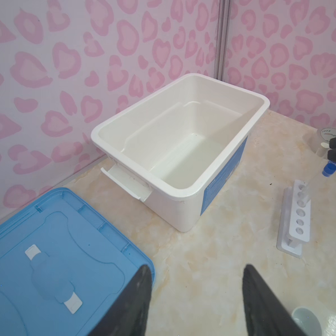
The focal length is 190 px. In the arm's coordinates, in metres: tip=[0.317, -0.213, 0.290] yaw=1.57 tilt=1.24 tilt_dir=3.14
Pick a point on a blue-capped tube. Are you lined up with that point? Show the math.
Blue-capped tube: at (329, 170)
Going straight down, the gripper lands at: (191, 334)
Gap right in the image ≈ 0.224 m
Gap up in the image ≈ 0.179 m
Image right, in the arm's axes = (cos(yaw), sin(yaw)) = (cos(1.57), sin(1.57)) = (0.001, 1.000)
Image up, in the arm's axes = (-sin(yaw), cos(yaw)) = (-1.000, 0.001)
Move = gap right × image right + gap up × image up = 0.224 × (0.001, 1.000) + 0.179 × (-1.000, 0.001) = (-0.179, 0.224) m
Goal = tip + move = (0.317, -0.213) + (-0.179, 0.224) = (0.138, 0.011) m
Distance to move = √((-0.179)² + 0.224²) = 0.287 m
Lined up (within 0.02 m)? 0.287 ≥ 0.02, so no
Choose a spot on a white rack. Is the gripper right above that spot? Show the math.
White rack: at (295, 221)
Going straight down, the gripper lands at: (191, 334)
Gap right in the image ≈ 0.204 m
Gap up in the image ≈ 0.154 m
Image right, in the arm's axes = (cos(yaw), sin(yaw)) = (cos(1.57), sin(1.57)) = (0.001, 1.000)
Image up, in the arm's axes = (-sin(yaw), cos(yaw)) = (-1.000, 0.001)
Move = gap right × image right + gap up × image up = 0.204 × (0.001, 1.000) + 0.154 × (-1.000, 0.001) = (-0.154, 0.204) m
Goal = tip + move = (0.317, -0.213) + (-0.154, 0.204) = (0.163, -0.009) m
Distance to move = √((-0.154)² + 0.204²) = 0.256 m
Lined up (within 0.02 m)? 0.256 ≥ 0.02, so no
